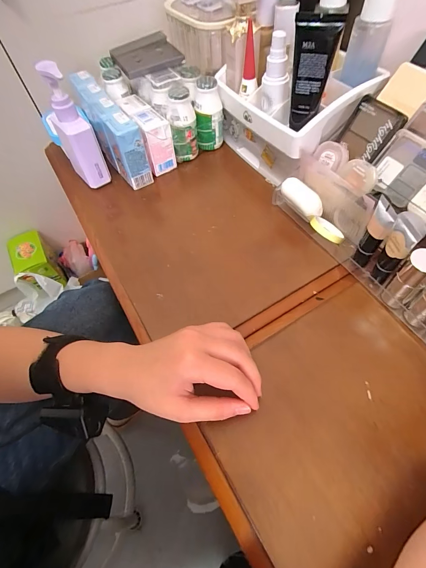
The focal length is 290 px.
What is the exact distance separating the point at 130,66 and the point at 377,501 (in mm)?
594

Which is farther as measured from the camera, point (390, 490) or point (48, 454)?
point (48, 454)

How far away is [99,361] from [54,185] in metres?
0.646

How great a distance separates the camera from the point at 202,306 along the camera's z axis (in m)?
0.320

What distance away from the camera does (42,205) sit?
76.9 centimetres

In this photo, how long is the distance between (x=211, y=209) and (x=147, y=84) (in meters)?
0.216

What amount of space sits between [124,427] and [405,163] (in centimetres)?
72.6

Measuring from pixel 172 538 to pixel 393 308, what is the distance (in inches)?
24.99

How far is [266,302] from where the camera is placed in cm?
32.0

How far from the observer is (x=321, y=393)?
266mm

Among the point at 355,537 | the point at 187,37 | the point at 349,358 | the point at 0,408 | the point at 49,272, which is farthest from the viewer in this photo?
the point at 49,272

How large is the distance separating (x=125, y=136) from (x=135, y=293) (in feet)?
0.662

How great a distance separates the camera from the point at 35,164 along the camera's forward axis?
705 millimetres

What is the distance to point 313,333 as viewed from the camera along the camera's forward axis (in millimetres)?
297

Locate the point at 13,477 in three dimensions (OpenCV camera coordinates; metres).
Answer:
(-0.248, 0.242, 0.365)

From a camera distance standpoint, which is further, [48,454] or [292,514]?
[48,454]

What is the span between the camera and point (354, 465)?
23.7 centimetres

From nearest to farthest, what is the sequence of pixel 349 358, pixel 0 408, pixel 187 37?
pixel 349 358
pixel 0 408
pixel 187 37

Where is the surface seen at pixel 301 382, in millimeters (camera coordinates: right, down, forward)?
(82, 91, 271)

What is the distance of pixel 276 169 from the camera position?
42.0 cm

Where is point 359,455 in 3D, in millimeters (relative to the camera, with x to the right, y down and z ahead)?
(120, 141, 241)

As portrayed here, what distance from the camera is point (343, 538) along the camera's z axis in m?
0.214

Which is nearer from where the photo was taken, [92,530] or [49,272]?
[92,530]
